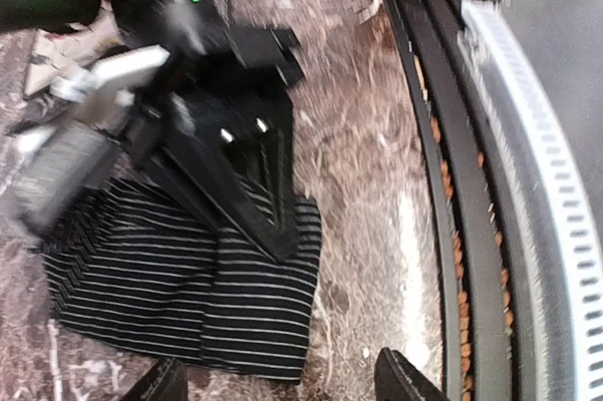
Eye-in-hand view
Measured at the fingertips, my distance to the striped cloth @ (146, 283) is 0.112 m.
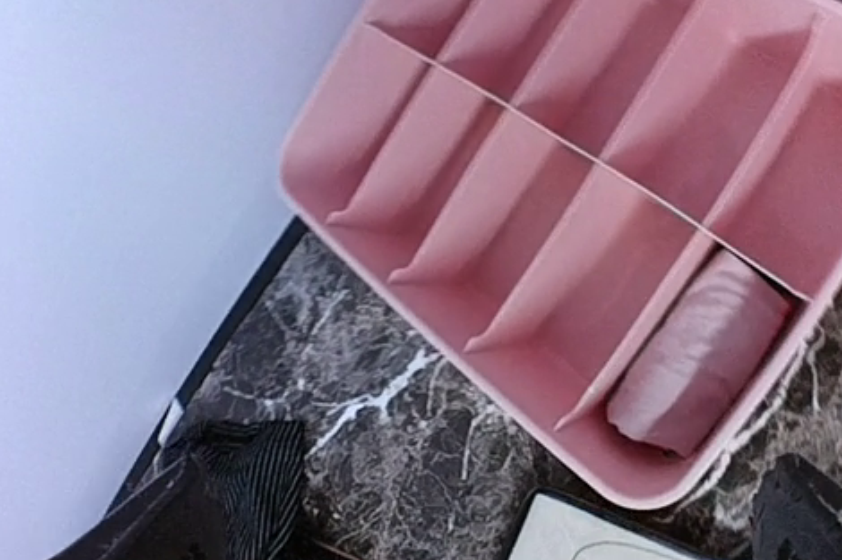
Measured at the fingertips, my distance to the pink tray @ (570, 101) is 0.275 m.
